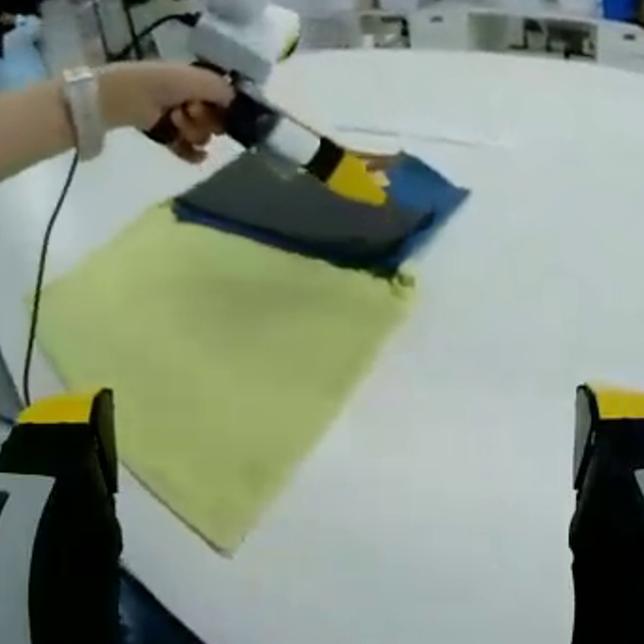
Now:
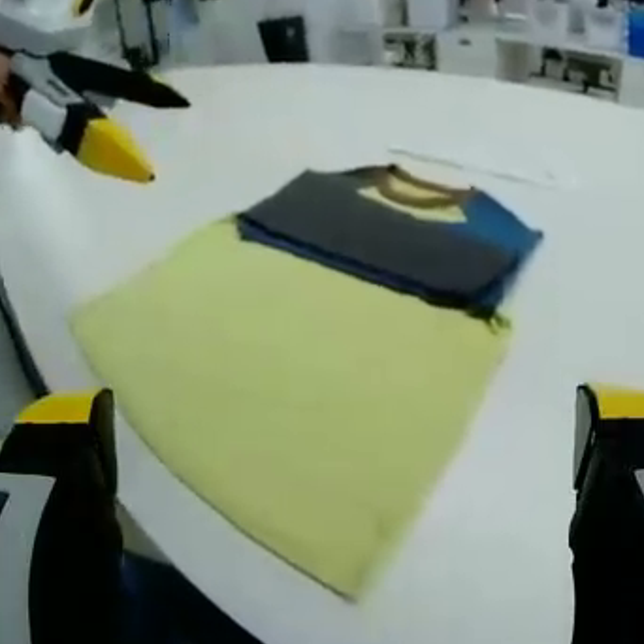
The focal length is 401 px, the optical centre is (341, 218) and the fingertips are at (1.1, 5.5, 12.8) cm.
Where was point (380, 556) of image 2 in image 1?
[254, 506]
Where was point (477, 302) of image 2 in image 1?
[382, 262]
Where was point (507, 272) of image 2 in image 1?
[418, 230]
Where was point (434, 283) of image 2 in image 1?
[342, 247]
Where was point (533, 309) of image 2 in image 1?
[447, 268]
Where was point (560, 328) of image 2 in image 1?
[472, 285]
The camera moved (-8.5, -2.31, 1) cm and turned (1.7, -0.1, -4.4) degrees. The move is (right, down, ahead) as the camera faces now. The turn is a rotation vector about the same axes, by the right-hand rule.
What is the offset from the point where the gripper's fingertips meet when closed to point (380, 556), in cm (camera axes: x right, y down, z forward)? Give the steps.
Match in image 1: (254, 506)
Lens distortion: too large to triangulate
Depth by eye ≈ 16.1 cm
Right of the camera ≈ 2.2 cm
Down from the camera ≈ 18.6 cm
Offset = (right, down, depth) − fingertips = (2.2, 18.6, 16.1) − (1.1, 5.5, 12.8) = (1.1, 13.1, 3.3) cm
If I closed now, would that point be between the fingertips? no
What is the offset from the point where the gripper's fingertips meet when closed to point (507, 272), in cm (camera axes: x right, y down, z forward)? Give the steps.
Match in image 1: (418, 230)
Lens distortion: too large to triangulate
Depth by eye ≈ 34.9 cm
Right of the camera ≈ 15.5 cm
Down from the camera ≈ 5.0 cm
Offset = (right, down, depth) − fingertips = (15.5, 5.0, 34.9) − (1.1, 5.5, 12.8) = (14.4, -0.5, 22.1) cm
If I closed now, would that point be between the fingertips? no
